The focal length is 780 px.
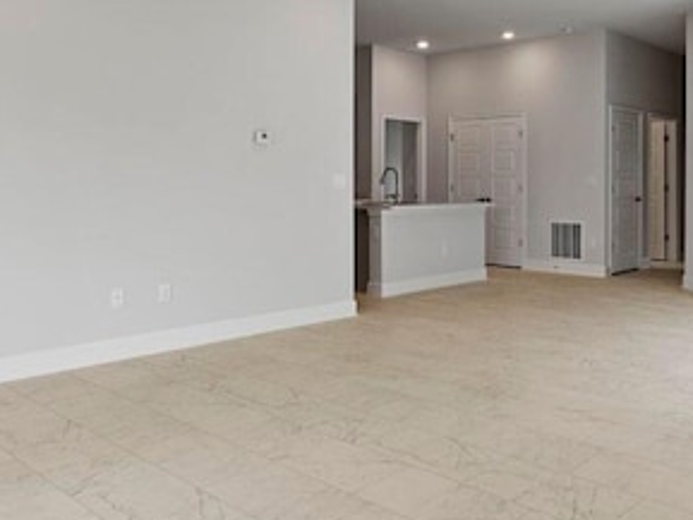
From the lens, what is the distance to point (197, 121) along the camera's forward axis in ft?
19.1

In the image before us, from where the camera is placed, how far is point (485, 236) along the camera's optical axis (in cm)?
985

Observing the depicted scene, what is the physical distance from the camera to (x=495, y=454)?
3.47m

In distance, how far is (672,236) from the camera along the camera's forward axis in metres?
10.8

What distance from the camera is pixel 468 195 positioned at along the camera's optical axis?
35.0 ft

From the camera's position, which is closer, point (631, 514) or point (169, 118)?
point (631, 514)

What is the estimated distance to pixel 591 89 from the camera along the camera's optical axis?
363 inches

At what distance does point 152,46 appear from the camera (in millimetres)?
5539

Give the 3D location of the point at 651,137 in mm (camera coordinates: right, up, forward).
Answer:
(4250, 1698, 10317)

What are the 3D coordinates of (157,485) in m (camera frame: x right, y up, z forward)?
(-0.72, -0.88, 3.37)

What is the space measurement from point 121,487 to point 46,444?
75 cm

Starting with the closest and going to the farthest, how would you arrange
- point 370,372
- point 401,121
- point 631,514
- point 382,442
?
point 631,514 < point 382,442 < point 370,372 < point 401,121

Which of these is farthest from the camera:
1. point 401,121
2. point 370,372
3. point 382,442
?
point 401,121

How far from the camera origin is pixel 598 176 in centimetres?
923

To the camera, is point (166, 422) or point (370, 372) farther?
point (370, 372)

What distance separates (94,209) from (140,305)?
73cm

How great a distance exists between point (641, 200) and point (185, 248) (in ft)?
21.7

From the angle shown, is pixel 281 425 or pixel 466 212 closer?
pixel 281 425

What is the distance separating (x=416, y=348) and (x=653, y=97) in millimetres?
6509

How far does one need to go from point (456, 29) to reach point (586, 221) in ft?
9.40

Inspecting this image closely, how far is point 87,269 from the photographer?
5.43 meters

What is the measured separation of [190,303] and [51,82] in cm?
176

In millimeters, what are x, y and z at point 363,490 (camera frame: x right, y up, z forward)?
(83, -885, 3172)
